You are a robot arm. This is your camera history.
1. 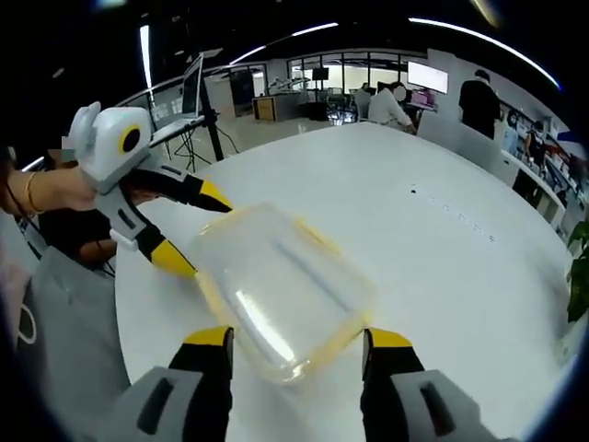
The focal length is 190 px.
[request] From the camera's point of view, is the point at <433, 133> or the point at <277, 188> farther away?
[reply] The point at <433, 133>.
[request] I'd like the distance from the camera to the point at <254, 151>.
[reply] 574 mm.
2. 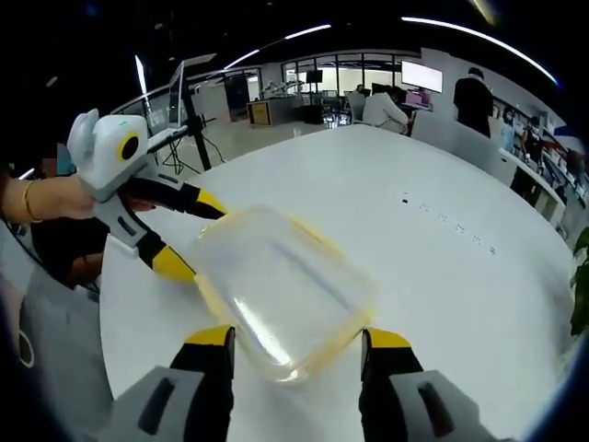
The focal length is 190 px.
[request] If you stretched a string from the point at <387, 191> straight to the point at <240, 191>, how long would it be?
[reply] 310 mm.
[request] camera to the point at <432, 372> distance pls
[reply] 48 mm.
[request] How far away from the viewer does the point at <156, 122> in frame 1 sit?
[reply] 3584 mm.
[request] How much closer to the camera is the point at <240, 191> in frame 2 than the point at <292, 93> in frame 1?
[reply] 3311 mm.
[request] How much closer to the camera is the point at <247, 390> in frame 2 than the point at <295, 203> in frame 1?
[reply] 205 mm.
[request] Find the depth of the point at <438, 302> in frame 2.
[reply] 179 mm.
